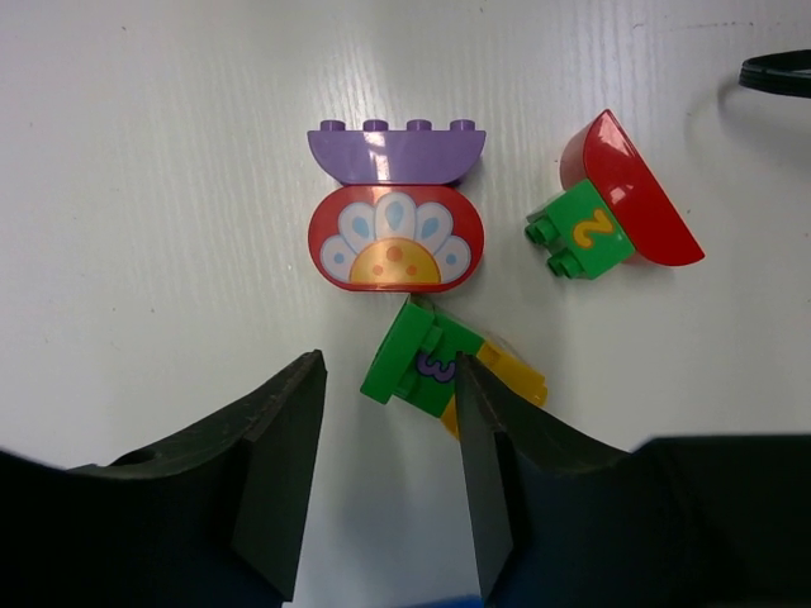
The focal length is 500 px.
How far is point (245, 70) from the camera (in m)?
0.205
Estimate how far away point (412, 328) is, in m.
0.149
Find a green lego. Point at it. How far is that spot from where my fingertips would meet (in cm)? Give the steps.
Where the fingertips would meet: pixel (387, 366), depth ≈ 14.9 cm
Green lego: pixel (575, 227), depth ≈ 17.6 cm
Forward = object depth - fingertip depth = 17.6 - 14.9 = 2.7 cm
Right of the fingertips ≈ 6.6 cm
Down from the fingertips ≈ -4.6 cm
Straight-line distance = √(forward² + right² + down²) = √(2.7² + 6.6² + (-4.6)²) = 8.5 cm
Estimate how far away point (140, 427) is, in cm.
21.9
